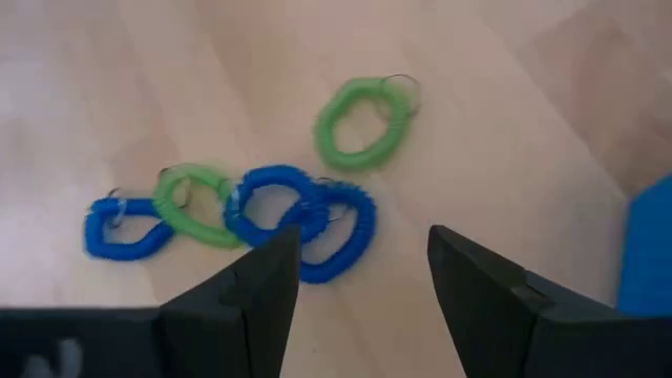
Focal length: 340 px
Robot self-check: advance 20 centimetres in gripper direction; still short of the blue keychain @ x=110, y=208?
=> no
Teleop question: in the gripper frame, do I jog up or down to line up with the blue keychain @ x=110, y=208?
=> down
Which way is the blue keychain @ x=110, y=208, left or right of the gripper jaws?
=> left
